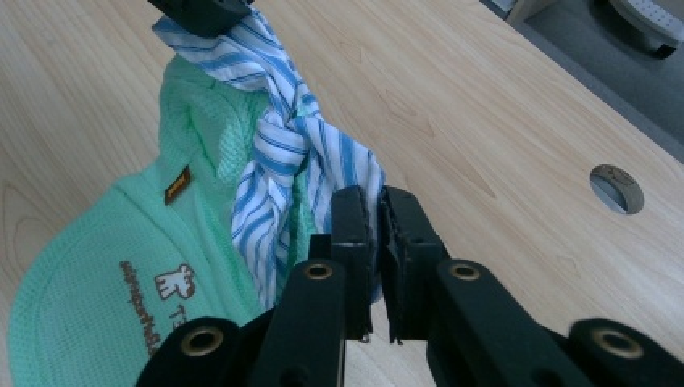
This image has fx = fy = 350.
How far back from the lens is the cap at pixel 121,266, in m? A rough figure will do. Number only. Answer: 0.22
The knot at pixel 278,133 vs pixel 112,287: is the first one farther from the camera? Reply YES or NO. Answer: NO
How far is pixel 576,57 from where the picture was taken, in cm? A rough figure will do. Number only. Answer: 121
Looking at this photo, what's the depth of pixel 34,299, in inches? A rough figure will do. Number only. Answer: 8
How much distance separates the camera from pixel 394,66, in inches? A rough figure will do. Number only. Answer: 13
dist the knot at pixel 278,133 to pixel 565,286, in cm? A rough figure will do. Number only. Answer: 25
